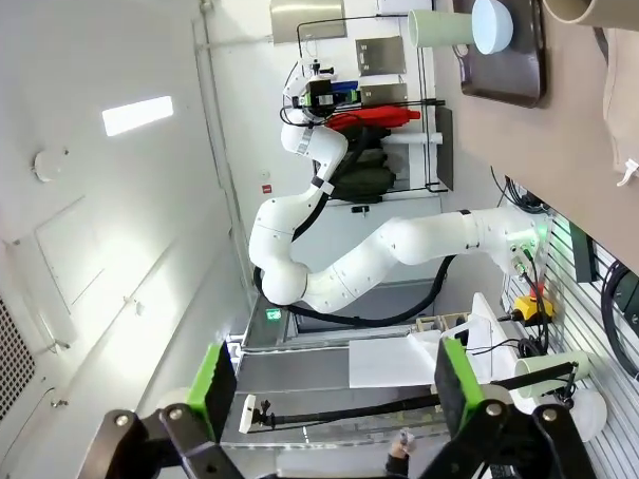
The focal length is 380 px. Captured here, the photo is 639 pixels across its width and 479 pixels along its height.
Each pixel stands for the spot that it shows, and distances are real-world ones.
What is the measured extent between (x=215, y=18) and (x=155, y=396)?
367.2 cm

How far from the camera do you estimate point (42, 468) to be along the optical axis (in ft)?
3.660

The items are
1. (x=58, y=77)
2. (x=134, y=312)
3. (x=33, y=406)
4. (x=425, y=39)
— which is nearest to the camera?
(x=425, y=39)

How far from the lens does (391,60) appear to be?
146.11 inches

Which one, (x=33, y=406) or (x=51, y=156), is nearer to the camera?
(x=33, y=406)

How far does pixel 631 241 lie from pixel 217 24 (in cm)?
425.8

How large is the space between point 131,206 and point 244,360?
7.538ft

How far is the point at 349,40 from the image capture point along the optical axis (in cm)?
364.3

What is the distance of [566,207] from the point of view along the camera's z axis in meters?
0.509

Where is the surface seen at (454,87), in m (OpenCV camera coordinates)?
(1.262, -1.440, 3.256)

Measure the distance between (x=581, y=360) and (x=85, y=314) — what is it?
2.045 metres

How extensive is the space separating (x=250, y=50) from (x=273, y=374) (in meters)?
3.359

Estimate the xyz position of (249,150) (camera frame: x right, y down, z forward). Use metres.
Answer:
(-0.782, -0.998, 4.166)

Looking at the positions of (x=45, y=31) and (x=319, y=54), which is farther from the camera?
(x=319, y=54)

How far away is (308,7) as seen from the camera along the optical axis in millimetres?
3507

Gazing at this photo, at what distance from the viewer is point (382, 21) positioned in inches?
139.27

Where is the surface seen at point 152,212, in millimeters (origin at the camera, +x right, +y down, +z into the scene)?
(-1188, -194, 2552)

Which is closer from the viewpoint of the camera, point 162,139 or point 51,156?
point 51,156

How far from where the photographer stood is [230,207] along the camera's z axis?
426.6 cm

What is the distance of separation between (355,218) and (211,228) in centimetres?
169.7

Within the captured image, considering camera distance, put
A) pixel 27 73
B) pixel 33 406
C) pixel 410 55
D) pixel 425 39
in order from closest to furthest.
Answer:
pixel 425 39, pixel 33 406, pixel 27 73, pixel 410 55

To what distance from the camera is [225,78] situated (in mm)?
3844

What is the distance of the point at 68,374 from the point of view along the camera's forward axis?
1.465m
